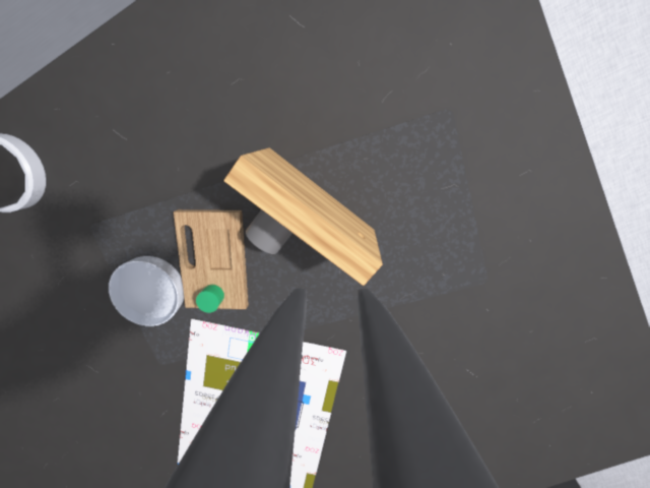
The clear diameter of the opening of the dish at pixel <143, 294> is 8.6 centimeters.
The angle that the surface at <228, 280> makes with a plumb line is 90°.
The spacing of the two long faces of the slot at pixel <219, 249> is 2.8 centimeters.
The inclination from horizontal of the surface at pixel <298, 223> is 0°.
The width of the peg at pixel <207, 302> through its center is 2.8 centimeters.
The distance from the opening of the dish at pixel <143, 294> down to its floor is 1.8 centimeters.
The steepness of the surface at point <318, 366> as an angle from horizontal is 0°.
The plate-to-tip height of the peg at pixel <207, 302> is 2.1 centimeters.
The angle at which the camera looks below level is 72°.
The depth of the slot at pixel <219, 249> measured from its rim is 0.6 centimeters.
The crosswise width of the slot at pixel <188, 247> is 1.5 centimeters.
